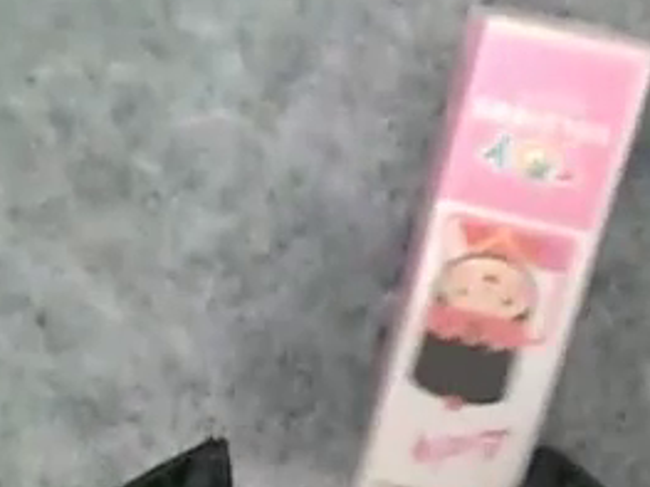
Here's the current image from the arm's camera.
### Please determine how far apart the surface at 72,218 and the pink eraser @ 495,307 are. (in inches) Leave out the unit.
1.8

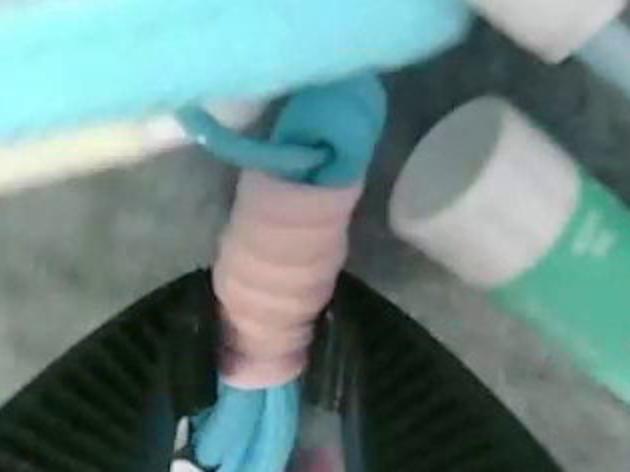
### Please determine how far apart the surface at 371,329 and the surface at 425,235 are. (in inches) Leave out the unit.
0.8

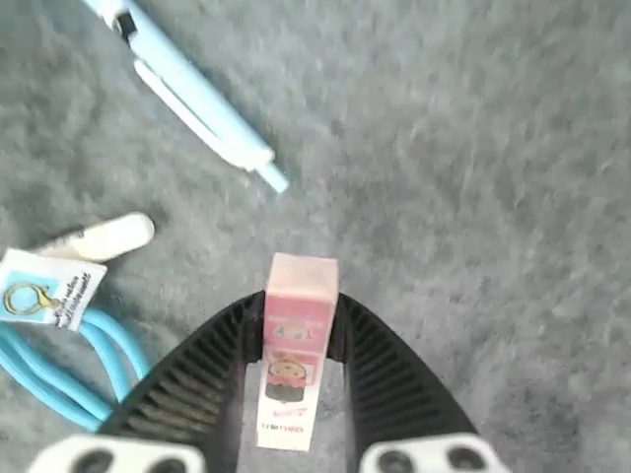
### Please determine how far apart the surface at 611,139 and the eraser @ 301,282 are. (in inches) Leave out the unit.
4.9

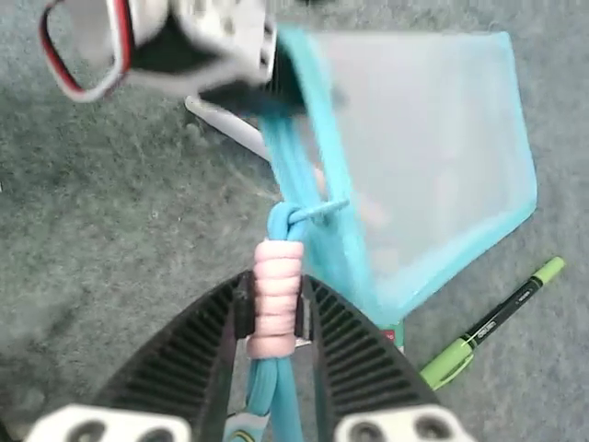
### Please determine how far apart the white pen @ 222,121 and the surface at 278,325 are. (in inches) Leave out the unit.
5.8

